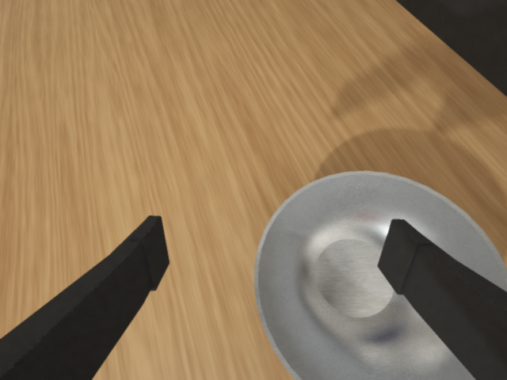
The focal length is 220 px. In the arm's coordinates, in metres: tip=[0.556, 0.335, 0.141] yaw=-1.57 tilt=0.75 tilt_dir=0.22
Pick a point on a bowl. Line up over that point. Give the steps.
Bowl: pixel (344, 286)
Spot straight below the gripper: (287, 251)
Error right in the picture ≈ 0.046 m
Error up in the picture ≈ -0.028 m
Picture right, in the arm's axes = (cos(yaw), sin(yaw)) = (cos(-1.57), sin(-1.57)) = (0.001, -1.000)
Picture up, in the arm's axes = (-sin(yaw), cos(yaw)) = (1.000, 0.001)
Move = error right * picture right + error up * picture up = 0.046 * (0.001, -1.000) + (-0.028) * (1.000, 0.001) = (-0.028, -0.046) m
Target = tip + move = (0.556, 0.335) + (-0.028, -0.046) = (0.528, 0.289) m
Distance to move = sqrt((-0.028)^2 + (-0.046)^2) = 0.054 m
Lined up to begin with (within 0.02 m)? 0.054 >= 0.02, so no
